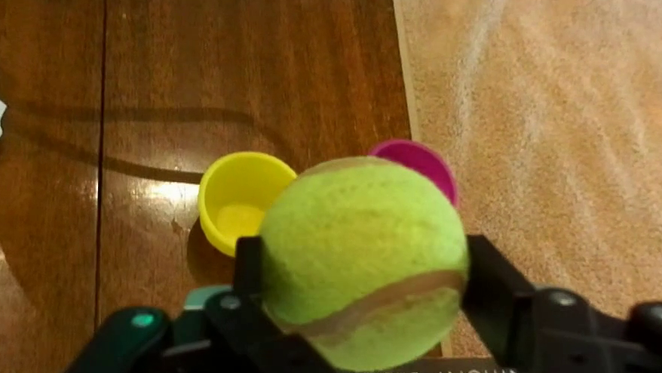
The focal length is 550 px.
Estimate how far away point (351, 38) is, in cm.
39.8
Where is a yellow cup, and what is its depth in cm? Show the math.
Position in the image: (237, 209)
Opposite edges: (207, 238), (264, 153)
Size in the image = sqrt((264 - 207)^2 + (238 - 153)^2) = 102 px
True size ≈ 5.7 cm
Distance from the camera = focal length * true size / size in the image = 550 * 5.7 / 102 = 30.7 cm
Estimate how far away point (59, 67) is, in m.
0.334
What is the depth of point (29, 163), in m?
0.305
